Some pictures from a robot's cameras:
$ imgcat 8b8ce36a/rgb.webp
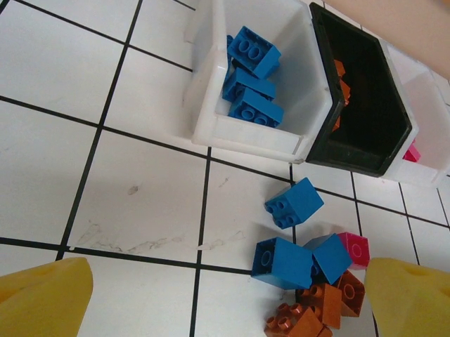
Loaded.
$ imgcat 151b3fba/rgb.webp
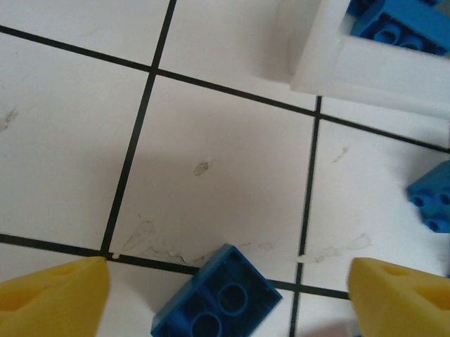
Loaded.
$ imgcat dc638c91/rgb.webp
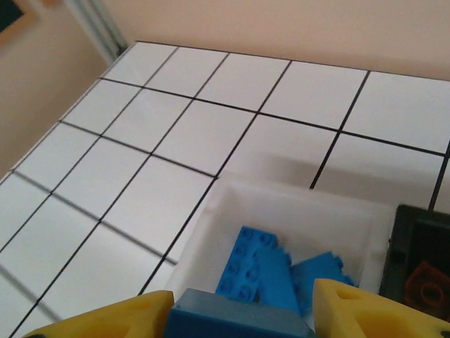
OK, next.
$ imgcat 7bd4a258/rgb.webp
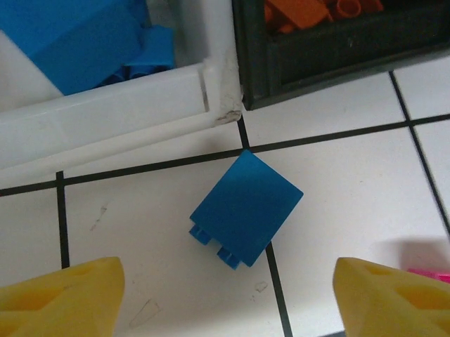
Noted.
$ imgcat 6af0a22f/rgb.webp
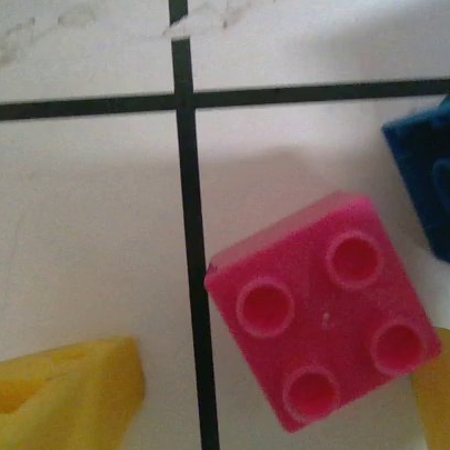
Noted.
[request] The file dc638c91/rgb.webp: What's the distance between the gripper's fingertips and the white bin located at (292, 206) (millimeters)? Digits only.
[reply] 132
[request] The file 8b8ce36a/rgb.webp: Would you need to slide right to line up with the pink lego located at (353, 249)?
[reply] Yes.
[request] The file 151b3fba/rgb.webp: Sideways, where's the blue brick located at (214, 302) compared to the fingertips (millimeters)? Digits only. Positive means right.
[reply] -5
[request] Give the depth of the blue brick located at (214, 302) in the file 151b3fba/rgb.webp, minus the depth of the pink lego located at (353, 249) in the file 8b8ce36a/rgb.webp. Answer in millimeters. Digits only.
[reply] -167
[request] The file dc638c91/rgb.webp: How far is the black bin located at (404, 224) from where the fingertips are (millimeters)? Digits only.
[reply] 128
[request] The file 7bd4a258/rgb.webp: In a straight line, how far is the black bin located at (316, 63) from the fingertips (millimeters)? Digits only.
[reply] 94
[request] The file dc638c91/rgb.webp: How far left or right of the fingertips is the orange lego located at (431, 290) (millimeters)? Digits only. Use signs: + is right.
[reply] 132
